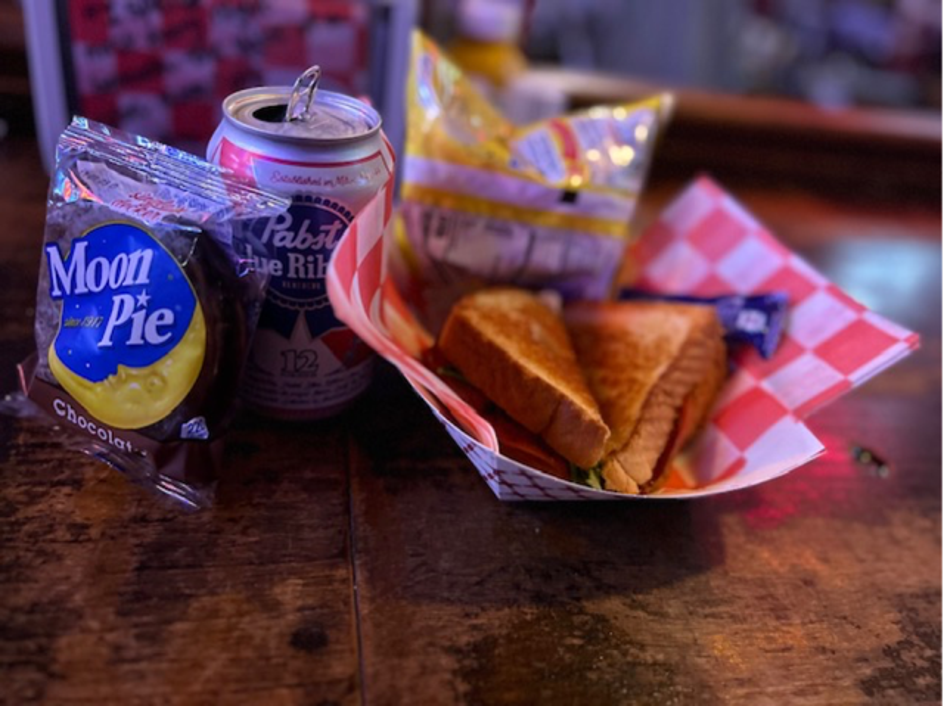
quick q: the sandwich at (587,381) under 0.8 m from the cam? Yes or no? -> Yes
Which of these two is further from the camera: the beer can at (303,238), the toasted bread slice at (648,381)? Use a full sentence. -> Comparing how far the beer can at (303,238) and the toasted bread slice at (648,381) are from the camera, the farther is the toasted bread slice.
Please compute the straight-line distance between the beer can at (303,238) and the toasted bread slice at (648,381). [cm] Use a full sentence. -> The Euclidean distance from the beer can at (303,238) to the toasted bread slice at (648,381) measures 15.4 cm.
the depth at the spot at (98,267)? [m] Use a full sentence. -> Seen from the camera, the spot at (98,267) lies at a depth of 0.377 m.
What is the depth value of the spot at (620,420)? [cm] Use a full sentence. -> Along the camera's viewing axis, the spot at (620,420) is 43.4 cm out.
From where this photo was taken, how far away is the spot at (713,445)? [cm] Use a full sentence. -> In this image, the depth of the spot at (713,445) is roughly 45.5 cm.
